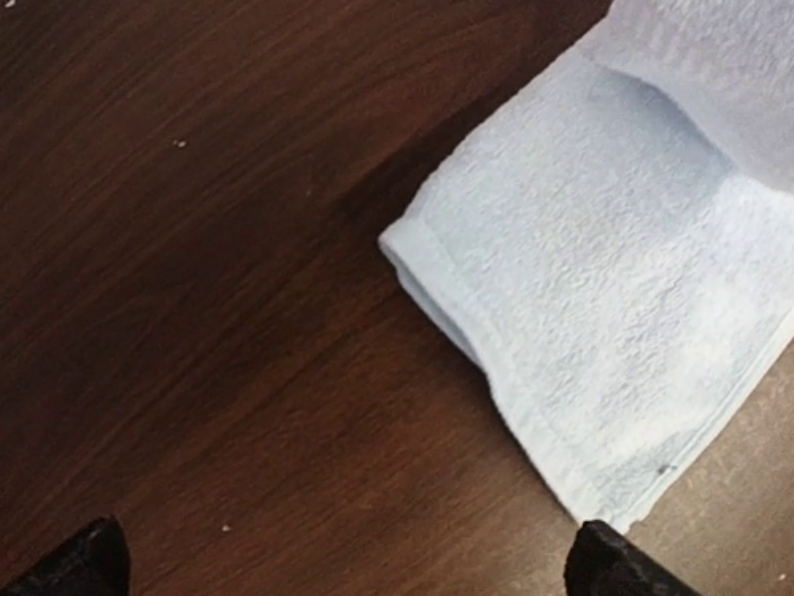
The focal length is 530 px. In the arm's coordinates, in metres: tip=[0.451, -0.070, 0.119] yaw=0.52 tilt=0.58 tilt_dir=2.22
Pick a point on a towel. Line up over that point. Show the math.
Towel: at (623, 278)
Where the gripper would land: (371, 461)
Offset right in the picture ≈ 0.101 m
Offset up in the picture ≈ 0.070 m
Picture right, in the arm's axes = (cos(yaw), sin(yaw)) = (cos(0.52), sin(0.52)) = (0.868, 0.497)
Picture up, in the arm's axes = (-sin(yaw), cos(yaw)) = (-0.497, 0.868)
Move = offset right × picture right + offset up × picture up = 0.101 × (0.868, 0.497) + 0.070 × (-0.497, 0.868) = (0.053, 0.111) m
Target = tip + move = (0.451, -0.070) + (0.053, 0.111) = (0.504, 0.041) m
Distance to move = √(0.053² + 0.111²) = 0.123 m
Lined up already (within 0.02 m)? 0.123 ≥ 0.02, so no
